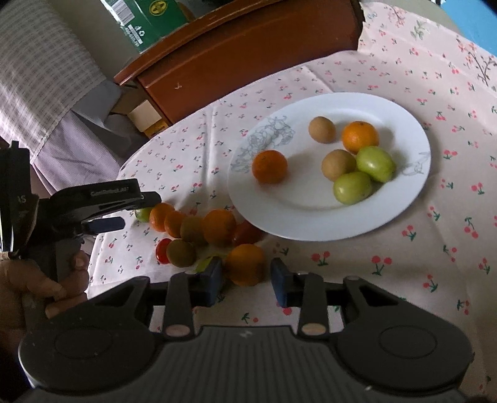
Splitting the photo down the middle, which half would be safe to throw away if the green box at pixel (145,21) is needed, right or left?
Right.
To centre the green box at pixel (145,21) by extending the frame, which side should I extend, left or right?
Left.
